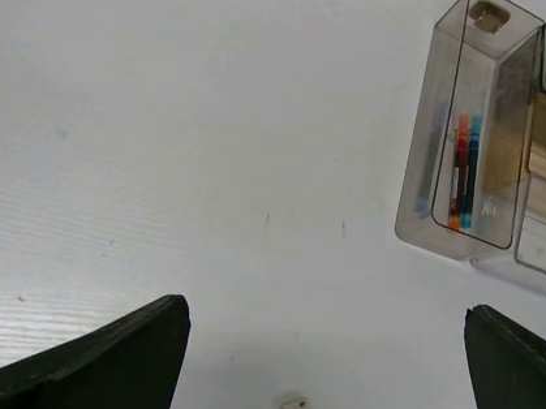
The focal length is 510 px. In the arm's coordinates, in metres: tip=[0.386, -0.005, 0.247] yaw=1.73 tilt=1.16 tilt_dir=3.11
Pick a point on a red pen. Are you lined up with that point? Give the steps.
Red pen: pixel (461, 150)
Spot straight below the gripper: (201, 349)
Offset right in the picture ≈ 0.220 m
Offset up in the picture ≈ 0.190 m
Picture right, in the arm's axes = (cos(yaw), sin(yaw)) = (cos(1.73), sin(1.73)) = (-0.159, 0.987)
Picture up, in the arm's axes = (-sin(yaw), cos(yaw)) = (-0.987, -0.159)
Move = offset right × picture right + offset up × picture up = 0.220 × (-0.159, 0.987) + 0.190 × (-0.987, -0.159) = (-0.223, 0.187) m
Target = tip + move = (0.386, -0.005) + (-0.223, 0.187) = (0.163, 0.182) m
Distance to move = √((-0.223)² + 0.187²) = 0.291 m
Lined up (within 0.02 m)? 0.291 ≥ 0.02, so no
